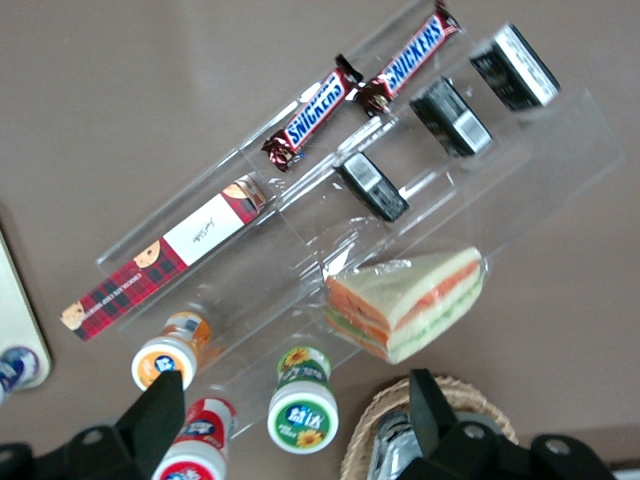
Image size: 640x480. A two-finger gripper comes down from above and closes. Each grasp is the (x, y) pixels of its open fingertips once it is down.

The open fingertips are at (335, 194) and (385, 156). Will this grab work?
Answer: Yes

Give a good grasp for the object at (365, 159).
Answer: [[347, 204], [388, 167]]

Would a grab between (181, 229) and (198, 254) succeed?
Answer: No

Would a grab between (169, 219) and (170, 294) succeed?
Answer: Yes

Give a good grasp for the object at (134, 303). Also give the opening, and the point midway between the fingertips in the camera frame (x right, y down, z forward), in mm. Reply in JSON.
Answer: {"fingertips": [[149, 236], [186, 280]], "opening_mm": 61, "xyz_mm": [-172, 20, 422]}

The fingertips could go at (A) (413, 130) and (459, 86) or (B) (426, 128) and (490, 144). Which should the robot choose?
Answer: A

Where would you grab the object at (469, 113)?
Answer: [[417, 148], [478, 96]]

